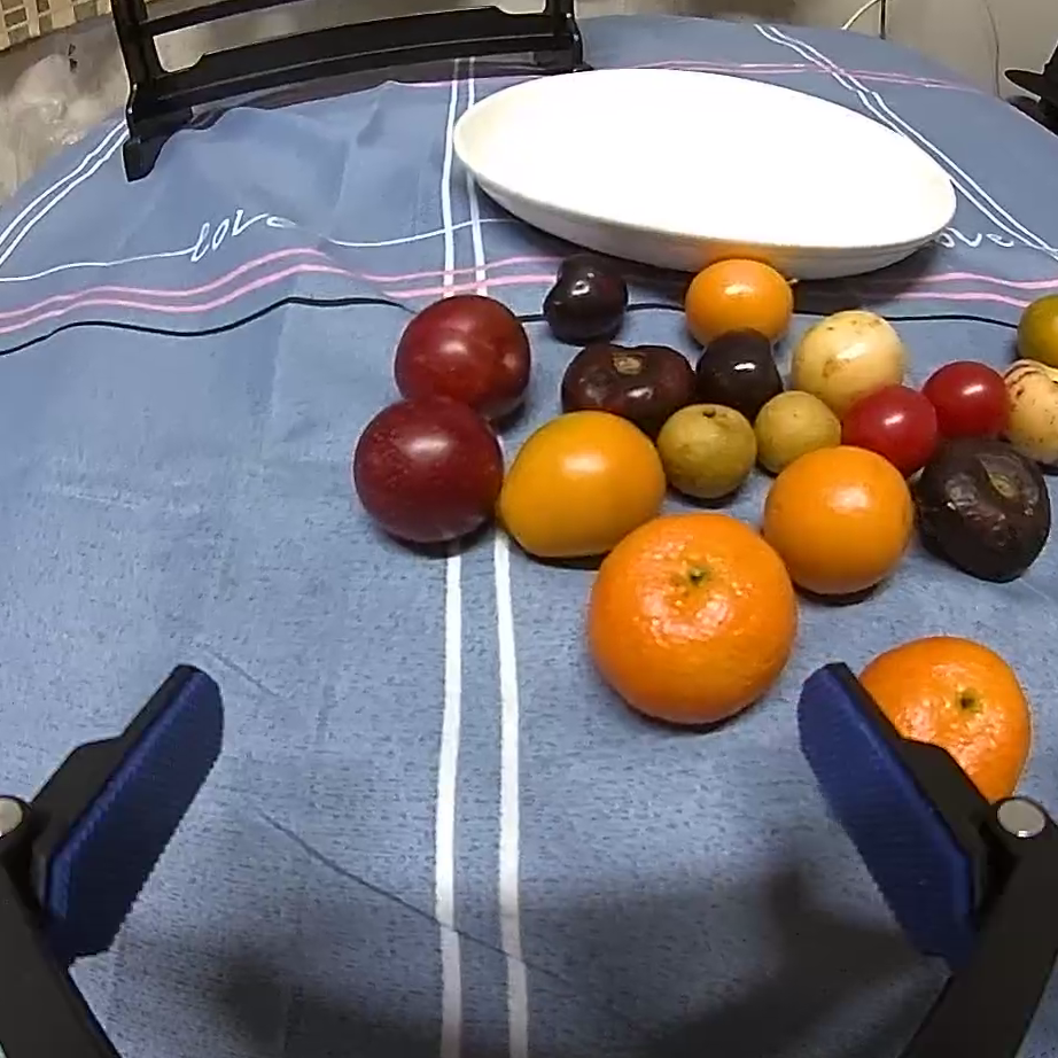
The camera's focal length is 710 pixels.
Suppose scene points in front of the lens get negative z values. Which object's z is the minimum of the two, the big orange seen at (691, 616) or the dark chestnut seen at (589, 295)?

the dark chestnut

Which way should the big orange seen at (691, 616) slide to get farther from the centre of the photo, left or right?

right

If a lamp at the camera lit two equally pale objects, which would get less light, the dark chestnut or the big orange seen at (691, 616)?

the dark chestnut

